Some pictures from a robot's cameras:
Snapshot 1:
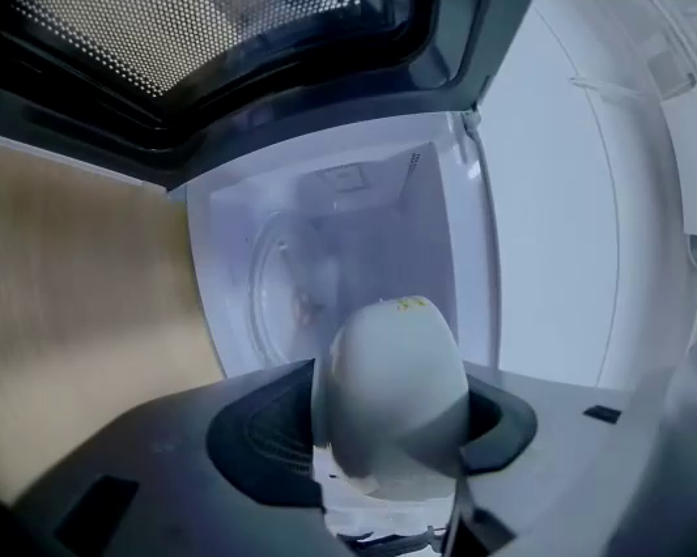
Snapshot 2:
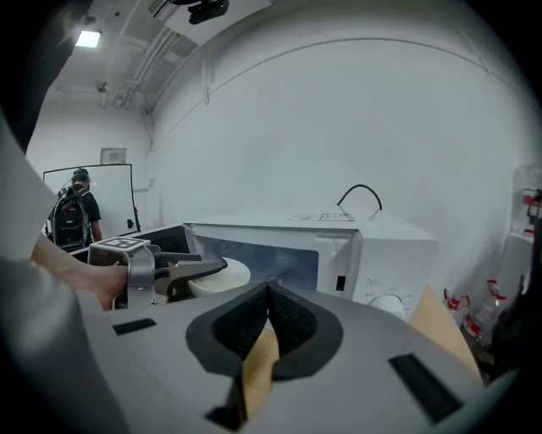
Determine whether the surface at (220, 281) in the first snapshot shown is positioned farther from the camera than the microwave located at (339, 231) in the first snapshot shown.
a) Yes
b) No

b

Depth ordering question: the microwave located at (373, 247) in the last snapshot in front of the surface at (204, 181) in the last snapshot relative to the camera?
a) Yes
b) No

a

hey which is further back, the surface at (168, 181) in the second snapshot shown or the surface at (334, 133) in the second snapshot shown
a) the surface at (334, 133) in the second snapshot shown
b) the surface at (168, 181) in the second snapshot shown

b

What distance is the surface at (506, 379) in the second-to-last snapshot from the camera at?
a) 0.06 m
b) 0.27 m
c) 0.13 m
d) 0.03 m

a

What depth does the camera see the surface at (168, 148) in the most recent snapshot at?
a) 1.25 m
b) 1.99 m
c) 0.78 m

a

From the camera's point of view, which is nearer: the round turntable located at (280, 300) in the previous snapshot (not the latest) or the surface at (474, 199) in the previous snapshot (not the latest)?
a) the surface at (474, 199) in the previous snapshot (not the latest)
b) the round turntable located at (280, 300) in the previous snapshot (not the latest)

a

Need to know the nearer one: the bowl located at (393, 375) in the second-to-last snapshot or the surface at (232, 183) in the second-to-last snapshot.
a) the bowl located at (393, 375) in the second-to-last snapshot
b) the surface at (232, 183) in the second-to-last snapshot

a

